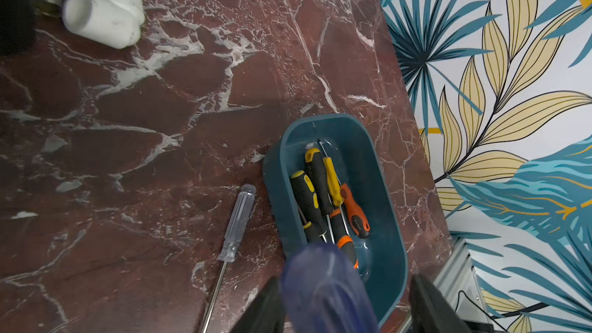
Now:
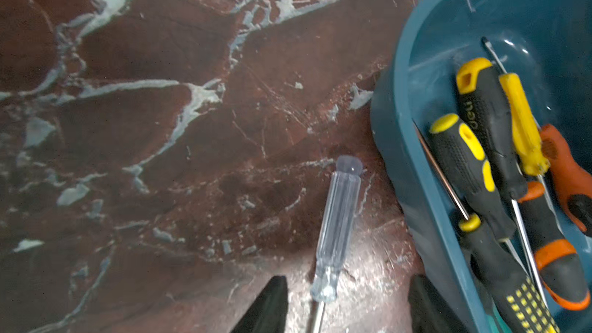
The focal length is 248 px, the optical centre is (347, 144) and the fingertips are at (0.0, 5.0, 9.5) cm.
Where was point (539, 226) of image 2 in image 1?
[338, 228]
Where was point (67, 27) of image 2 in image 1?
[91, 89]
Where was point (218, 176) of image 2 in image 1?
[170, 187]
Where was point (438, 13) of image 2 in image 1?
[300, 126]
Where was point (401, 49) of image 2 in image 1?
[284, 137]
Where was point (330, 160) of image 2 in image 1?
[237, 187]
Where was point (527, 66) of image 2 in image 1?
[336, 155]
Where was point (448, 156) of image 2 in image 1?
[298, 189]
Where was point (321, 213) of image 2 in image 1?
[229, 215]
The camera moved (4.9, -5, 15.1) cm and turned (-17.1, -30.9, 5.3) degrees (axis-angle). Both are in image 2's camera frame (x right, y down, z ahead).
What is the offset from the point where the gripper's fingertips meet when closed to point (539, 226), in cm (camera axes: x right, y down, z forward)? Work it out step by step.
Same point in image 1: (338, 228)
Lens distortion: small, but non-square pixels can throw off triangulation
Depth by eye ≈ 16.6 cm
Right of the camera ≈ 12.9 cm
Down from the camera ≈ 5.1 cm
From the fingertips = (right, down, depth) - fingertips = (12.9, 5.1, 16.6) - (0.0, 5.0, 9.5) = (12.9, 0.1, 7.1) cm
Is that point where the fingertips would close? no
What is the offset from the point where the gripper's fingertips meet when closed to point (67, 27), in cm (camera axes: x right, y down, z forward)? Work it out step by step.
Same point in image 1: (91, 89)
Lens distortion: small
With the camera's turn undone = (91, 89) rotated by (17.1, 30.9, -5.3) degrees = (265, 47)
Disparity in x = 265 - 67 = 198 px
Pixels from centre = 265 - 347 = -82 px
Depth = (focal length · move right - pixels from centre · move ahead) / disparity = (248 · 4.9 - (-82) · 15.1) / 198 = (1215.2 - (-1238.2)) / 198 = 2453.4 / 198 = 12.4 cm
Right of the camera ≈ -14.0 cm
Down from the camera ≈ -5.5 cm
From the fingertips = (right, down, depth) - fingertips = (-14.0, -5.5, 12.4) - (0.0, 5.0, 9.5) = (-14.0, -10.5, 2.9) cm
Is that point where the fingertips would close? no
